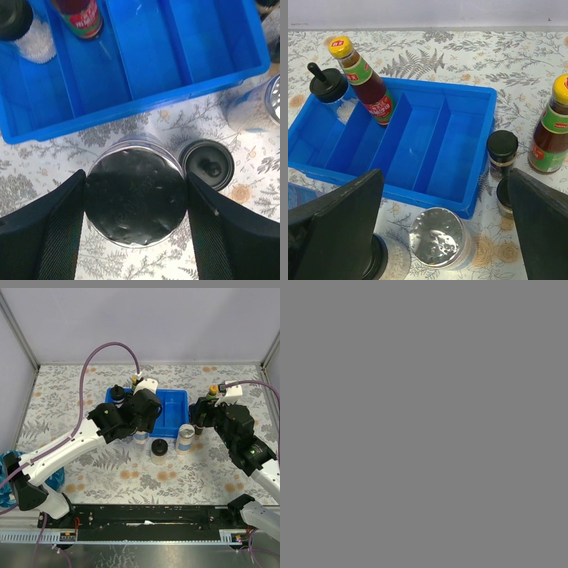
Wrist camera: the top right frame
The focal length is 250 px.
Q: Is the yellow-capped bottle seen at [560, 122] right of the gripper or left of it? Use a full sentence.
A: Relative to my fingers, the yellow-capped bottle seen at [560, 122] is on my right.
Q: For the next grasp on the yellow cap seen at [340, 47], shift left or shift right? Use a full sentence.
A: The lateral correction needed for the yellow cap seen at [340, 47] is to the left.
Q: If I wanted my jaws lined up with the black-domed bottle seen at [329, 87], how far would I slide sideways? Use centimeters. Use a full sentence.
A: For the fingers to line up with the black-domed bottle seen at [329, 87], the hand should shift 20.1 centimeters left.
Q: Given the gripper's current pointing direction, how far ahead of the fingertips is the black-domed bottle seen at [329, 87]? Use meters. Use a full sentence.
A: Projected onto the approach axis, the distance from the fingertips to the black-domed bottle seen at [329, 87] comes to 0.269 meters.
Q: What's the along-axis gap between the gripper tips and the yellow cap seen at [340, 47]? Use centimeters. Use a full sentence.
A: Looking down the gripper's axis, the fingertips are behind the yellow cap seen at [340, 47] by 23.9 centimeters.
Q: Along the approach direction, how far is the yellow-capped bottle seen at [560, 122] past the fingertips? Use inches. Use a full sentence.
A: The gripper's remaining advance to be level with the yellow-capped bottle seen at [560, 122] is 4.6 inches.
